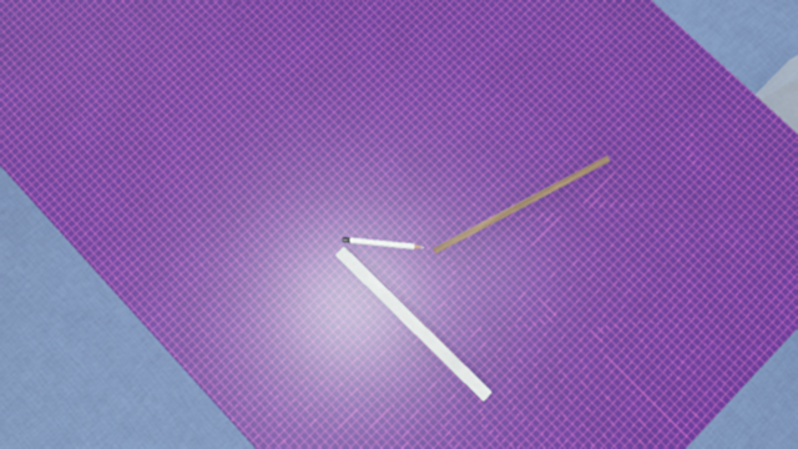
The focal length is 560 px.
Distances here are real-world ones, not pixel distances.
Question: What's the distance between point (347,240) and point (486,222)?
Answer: roughly 21.1 cm

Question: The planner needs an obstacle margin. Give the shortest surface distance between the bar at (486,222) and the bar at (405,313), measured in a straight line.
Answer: roughly 8.8 cm

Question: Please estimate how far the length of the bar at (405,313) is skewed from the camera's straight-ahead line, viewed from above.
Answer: roughly 42°

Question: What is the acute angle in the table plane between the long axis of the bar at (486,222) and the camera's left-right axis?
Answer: roughly 28°

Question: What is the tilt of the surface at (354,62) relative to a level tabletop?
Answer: roughly 0°

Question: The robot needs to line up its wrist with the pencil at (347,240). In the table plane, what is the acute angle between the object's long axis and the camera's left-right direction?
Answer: roughly 6°

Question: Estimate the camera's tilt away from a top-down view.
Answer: roughly 7°

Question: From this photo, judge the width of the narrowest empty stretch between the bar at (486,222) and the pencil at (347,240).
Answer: roughly 1.3 cm

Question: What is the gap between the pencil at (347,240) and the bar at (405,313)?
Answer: roughly 0.8 cm

